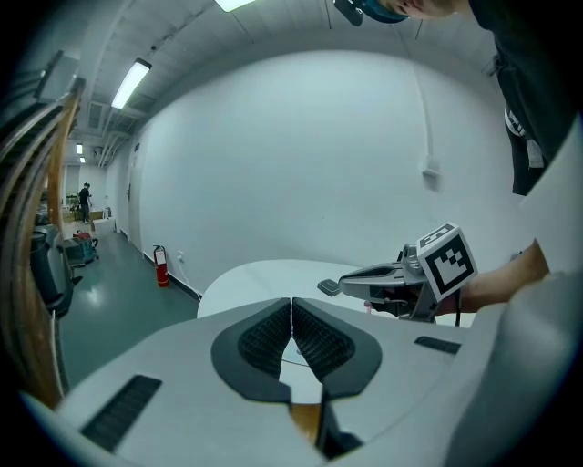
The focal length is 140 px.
1. Which of pixel (x=385, y=176) and pixel (x=249, y=254) is the camera farther from? Tell me briefly.
Pixel (x=249, y=254) is further.
2. If you measured straight from pixel (x=249, y=254) to pixel (x=385, y=176) with a ruler, what would you get? Measure in metres. Tell me briefly.
That's roughly 0.906 m.
3. what is distance of pixel (x=198, y=144) to the camera
Measure in metres. Tell me briefly.
0.924 m.
4. Give me the range from the camera to pixel (x=193, y=140). Measure in metres. Tell me briefly.
It's about 0.937 m away.
5. Which has the larger distance to the camera, pixel (x=277, y=115) or pixel (x=166, y=291)? Tell me briefly.
Farther: pixel (x=166, y=291)
6. Quick one: depth of pixel (x=378, y=256)? Measure in metres. Tell me briefly.
0.642 m or so.
7. Could you tell me how far apart pixel (x=378, y=256) and pixel (x=193, y=140) really are? Measure in metres. Tell me briefly.
Estimated: 1.628 m.
